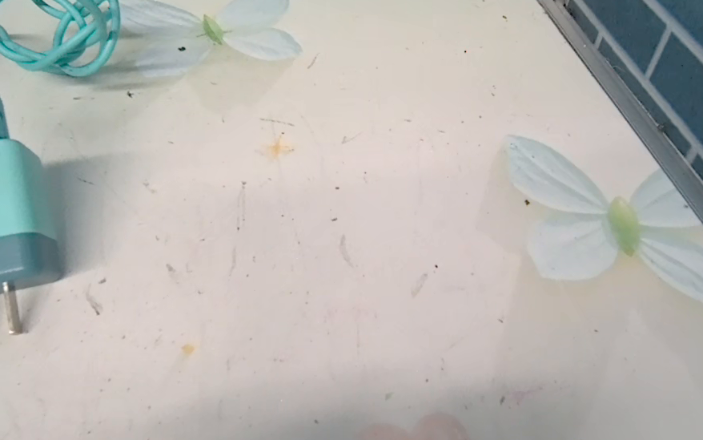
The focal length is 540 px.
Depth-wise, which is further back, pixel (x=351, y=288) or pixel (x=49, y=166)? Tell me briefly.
Pixel (x=49, y=166) is further away.
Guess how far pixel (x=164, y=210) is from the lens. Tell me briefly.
23.2cm from the camera.
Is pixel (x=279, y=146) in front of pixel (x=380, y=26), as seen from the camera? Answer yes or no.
Yes
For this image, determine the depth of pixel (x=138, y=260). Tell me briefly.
Approximately 21.6cm.
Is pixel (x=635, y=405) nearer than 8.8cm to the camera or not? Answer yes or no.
No
